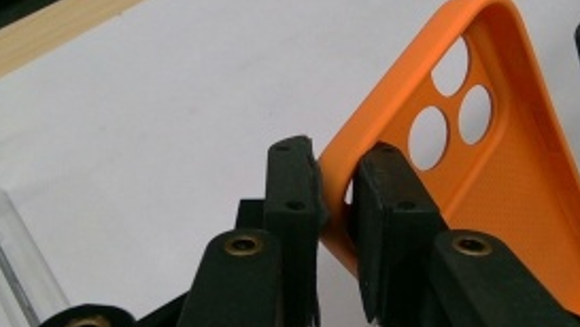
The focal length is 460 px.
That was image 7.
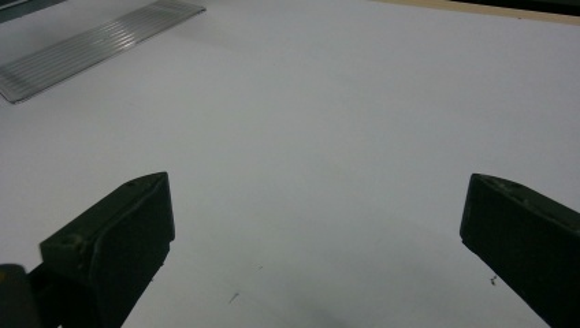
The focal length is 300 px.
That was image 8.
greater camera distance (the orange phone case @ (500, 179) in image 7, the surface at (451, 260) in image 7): The orange phone case @ (500, 179) in image 7
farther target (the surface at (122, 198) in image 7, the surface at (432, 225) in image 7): The surface at (122, 198) in image 7
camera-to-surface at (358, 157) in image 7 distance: 10 centimeters
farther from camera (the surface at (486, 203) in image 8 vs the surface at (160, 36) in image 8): The surface at (160, 36) in image 8
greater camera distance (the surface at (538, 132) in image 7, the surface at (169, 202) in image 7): The surface at (169, 202) in image 7
